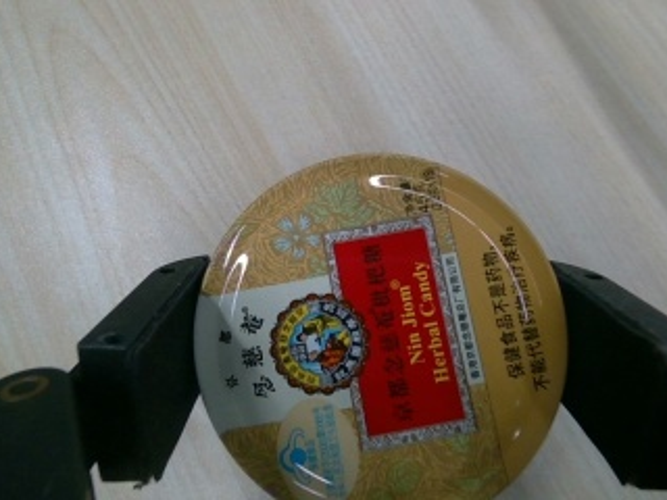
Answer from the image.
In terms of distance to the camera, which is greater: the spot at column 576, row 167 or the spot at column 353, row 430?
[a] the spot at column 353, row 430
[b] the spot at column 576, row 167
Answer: [b] the spot at column 576, row 167
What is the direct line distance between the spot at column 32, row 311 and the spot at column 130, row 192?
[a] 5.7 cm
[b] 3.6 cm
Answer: [b] 3.6 cm
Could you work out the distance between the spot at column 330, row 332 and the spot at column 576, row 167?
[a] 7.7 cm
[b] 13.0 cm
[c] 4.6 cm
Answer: [a] 7.7 cm
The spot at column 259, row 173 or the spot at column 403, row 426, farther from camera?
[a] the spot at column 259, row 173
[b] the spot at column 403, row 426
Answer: [a] the spot at column 259, row 173
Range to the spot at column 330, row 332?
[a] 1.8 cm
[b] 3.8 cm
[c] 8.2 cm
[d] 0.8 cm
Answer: [c] 8.2 cm
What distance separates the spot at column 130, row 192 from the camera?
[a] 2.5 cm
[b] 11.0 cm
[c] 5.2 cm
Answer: [b] 11.0 cm
